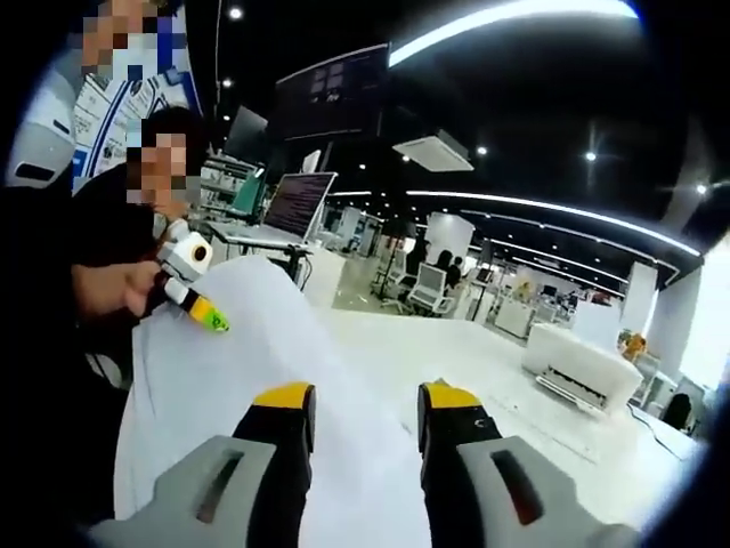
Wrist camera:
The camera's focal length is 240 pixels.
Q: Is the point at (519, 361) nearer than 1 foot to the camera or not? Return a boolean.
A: false
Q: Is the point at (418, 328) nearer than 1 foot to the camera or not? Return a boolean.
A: false
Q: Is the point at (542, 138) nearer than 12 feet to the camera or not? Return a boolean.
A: true
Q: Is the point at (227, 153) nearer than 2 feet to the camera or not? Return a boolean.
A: false
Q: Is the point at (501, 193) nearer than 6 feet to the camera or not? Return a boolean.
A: false
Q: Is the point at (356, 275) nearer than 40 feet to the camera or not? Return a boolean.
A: true
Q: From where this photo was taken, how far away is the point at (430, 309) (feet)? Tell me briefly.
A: 10 feet.
